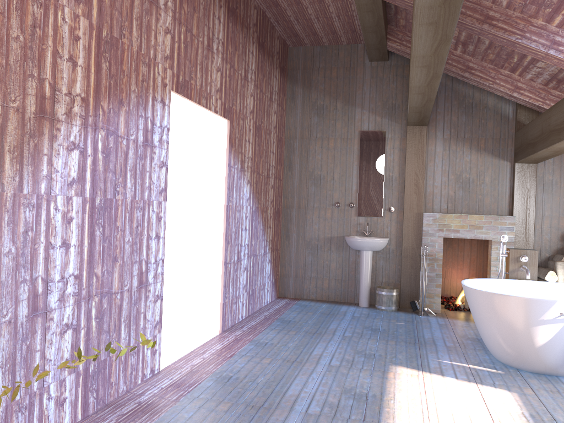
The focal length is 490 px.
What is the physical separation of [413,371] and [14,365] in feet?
9.50

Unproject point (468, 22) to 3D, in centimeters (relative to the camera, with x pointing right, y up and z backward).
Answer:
(168, 170, -441)

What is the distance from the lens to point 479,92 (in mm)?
6471

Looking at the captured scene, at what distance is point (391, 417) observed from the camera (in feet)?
9.93

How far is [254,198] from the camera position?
19.1 ft

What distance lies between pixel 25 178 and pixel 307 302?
4886mm

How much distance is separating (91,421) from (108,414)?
0.12 m

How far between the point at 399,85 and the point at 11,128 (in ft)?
17.9

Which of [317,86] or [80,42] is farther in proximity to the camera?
[317,86]

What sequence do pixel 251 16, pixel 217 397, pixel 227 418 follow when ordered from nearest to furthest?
pixel 227 418 → pixel 217 397 → pixel 251 16

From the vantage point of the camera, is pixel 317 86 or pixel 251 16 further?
pixel 317 86

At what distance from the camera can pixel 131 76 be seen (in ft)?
10.5

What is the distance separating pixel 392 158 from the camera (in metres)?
6.73

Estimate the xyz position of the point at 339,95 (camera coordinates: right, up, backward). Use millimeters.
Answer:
(807, 1649, -6912)

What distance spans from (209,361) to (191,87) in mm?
2270

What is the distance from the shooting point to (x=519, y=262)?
4968mm

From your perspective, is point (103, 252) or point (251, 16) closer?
point (103, 252)

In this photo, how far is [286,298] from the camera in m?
6.98

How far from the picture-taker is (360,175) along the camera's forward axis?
6.80 metres

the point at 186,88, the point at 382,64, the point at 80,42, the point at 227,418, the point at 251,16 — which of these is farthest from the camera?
the point at 382,64

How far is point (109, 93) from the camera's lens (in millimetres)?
2980

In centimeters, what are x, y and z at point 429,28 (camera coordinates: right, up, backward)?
(95, 117, -314)

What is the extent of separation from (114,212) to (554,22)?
154 inches
